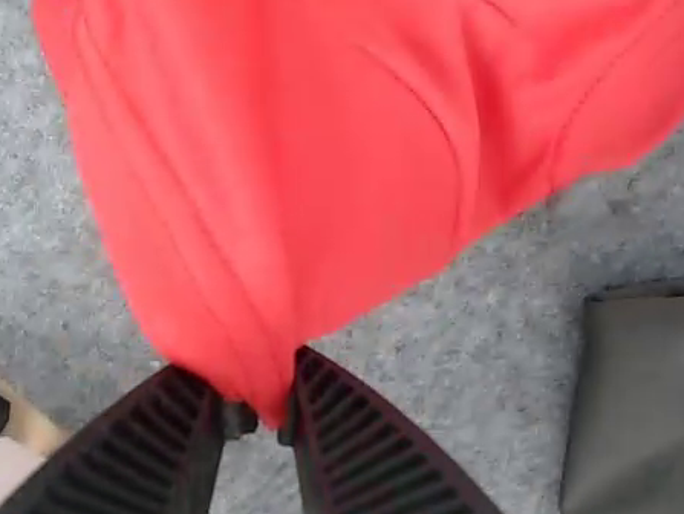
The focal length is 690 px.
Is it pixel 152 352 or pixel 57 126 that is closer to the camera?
pixel 57 126

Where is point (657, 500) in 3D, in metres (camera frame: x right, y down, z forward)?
(0.119, 0.093, 0.271)

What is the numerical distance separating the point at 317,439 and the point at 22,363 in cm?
17.2

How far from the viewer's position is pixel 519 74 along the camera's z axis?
19.7 cm

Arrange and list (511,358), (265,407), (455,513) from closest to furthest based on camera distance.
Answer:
(455,513)
(265,407)
(511,358)

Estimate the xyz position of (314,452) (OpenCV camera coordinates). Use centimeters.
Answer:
(-0.4, 2.8, 10.1)

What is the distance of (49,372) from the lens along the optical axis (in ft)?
0.785

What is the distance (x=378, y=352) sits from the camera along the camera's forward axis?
25.4 cm

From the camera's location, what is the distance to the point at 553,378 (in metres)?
0.266

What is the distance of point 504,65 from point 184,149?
107 millimetres

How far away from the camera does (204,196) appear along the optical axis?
13.0 cm

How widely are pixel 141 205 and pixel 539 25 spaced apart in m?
0.127

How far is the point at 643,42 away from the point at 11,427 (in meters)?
0.244

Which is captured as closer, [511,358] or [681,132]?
[681,132]

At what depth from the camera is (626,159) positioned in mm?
216

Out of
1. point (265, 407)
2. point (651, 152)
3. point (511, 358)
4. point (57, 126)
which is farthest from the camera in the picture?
point (511, 358)

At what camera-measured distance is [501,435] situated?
27.4cm

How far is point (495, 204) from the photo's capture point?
0.214 m

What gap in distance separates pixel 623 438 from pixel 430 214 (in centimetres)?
12.5

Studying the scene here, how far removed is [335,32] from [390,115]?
26 millimetres

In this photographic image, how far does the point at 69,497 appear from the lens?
8.7 cm

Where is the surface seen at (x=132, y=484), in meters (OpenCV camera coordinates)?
(-0.028, 0.030, 0.092)

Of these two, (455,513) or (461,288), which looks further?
(461,288)
